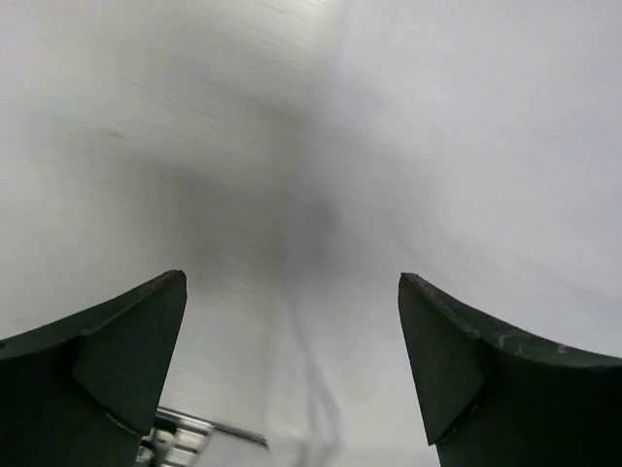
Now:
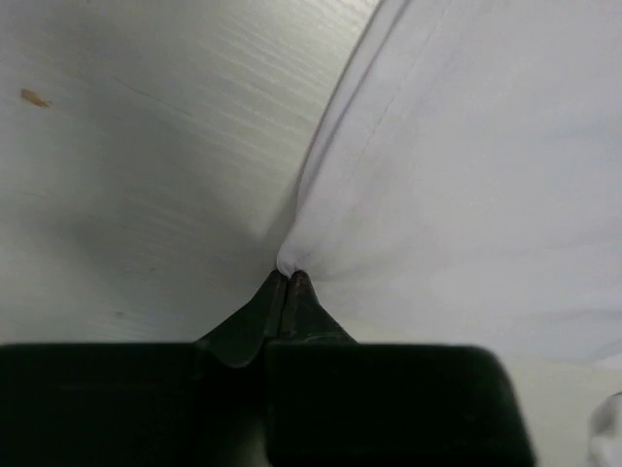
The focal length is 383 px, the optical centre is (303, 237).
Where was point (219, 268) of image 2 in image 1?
[226, 238]
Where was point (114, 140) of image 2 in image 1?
[167, 156]
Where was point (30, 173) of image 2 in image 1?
[128, 173]
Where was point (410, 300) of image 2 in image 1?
[364, 279]
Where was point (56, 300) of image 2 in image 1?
[136, 249]
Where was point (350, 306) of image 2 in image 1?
[317, 278]
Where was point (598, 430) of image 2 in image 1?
out of view
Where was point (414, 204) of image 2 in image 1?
[348, 203]
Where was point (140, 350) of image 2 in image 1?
on the gripper
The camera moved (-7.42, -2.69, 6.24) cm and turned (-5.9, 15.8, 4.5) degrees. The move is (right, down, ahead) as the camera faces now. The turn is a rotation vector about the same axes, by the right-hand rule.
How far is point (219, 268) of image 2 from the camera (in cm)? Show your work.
Match in image 1: (226, 238)
Lens distortion: small
With the camera's turn undone = (226, 238) rotated by (5.9, -15.8, -4.5) degrees = (105, 207)
Shift in x = 105 - 219 = -114 px
Pixels from centre = 105 - 303 = -198 px
Depth = (focal length * move right - pixels from centre * move ahead) / shift = (383 * (-7.42) - (-198) * 6.24) / (-114) = (-2841.86 - (-1235.52)) / (-114) = -1606.34 / (-114) = 14.1 cm
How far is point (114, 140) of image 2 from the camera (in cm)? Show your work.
Match in image 1: (167, 156)
Lens distortion: small
With the camera's turn undone = (167, 156) rotated by (5.9, -15.8, -4.5) degrees = (15, 115)
Shift in x = 15 - 114 = -99 px
Pixels from centre = 15 - 303 = -288 px
Depth = (focal length * move right - pixels from centre * move ahead) / shift = (383 * (-7.42) - (-288) * 6.24) / (-99) = (-2841.86 - (-1797.12)) / (-99) = -1044.74 / (-99) = 10.6 cm
